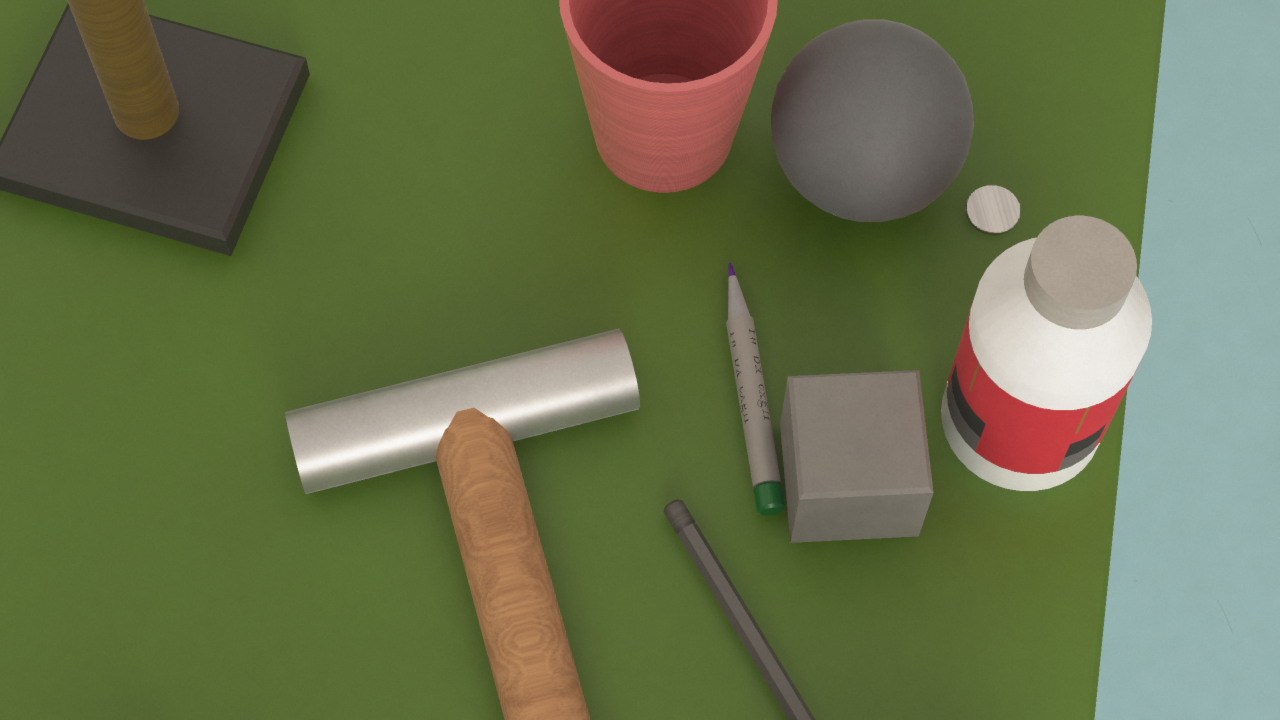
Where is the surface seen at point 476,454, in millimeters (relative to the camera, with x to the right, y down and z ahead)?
(-51, 29, 716)

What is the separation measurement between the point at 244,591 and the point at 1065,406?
0.857ft

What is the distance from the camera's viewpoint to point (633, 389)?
73.1cm

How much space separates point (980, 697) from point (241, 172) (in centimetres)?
29.8

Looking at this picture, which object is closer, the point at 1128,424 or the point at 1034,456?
the point at 1034,456

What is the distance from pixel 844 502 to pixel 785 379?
0.068 m

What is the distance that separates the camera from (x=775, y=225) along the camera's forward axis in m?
0.779

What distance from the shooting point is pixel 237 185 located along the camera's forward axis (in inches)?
30.20

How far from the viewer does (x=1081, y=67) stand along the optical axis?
807 mm

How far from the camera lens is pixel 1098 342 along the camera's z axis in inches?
26.03

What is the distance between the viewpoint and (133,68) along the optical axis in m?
0.735

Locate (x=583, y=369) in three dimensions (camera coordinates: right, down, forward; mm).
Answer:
(-18, 3, 728)

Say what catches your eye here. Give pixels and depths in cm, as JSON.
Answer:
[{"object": "cup", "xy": [666, 48], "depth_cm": 78.8}, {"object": "coin", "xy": [993, 210], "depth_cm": 78.0}]

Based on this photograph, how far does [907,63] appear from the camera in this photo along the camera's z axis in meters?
0.730

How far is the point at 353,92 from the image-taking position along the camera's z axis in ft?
2.624

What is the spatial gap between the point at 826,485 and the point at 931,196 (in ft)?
0.366

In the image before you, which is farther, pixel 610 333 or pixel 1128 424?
pixel 1128 424
